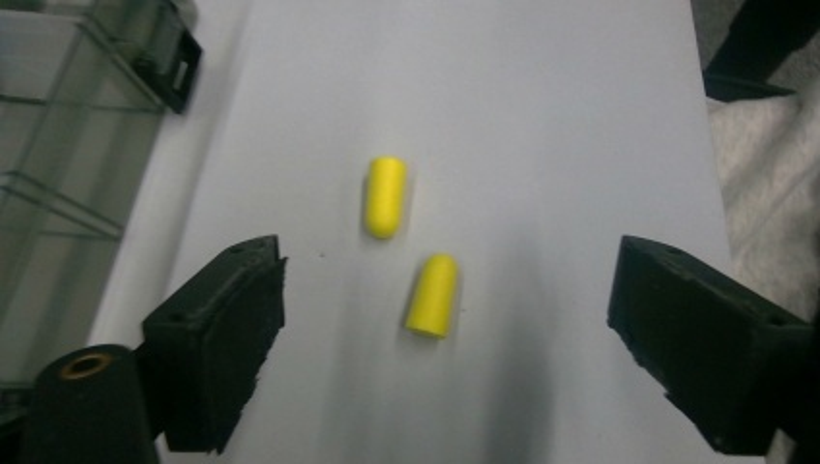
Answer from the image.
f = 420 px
> how long the yellow capsule @ [387, 169] is? Give it in metres.
0.025
> How far should the jaws open to grab the yellow capsule @ [387, 169]? Give it in metres.
0.011
> At what distance from the camera does the yellow capsule @ [387, 169] appear? Give it in metres.
0.133
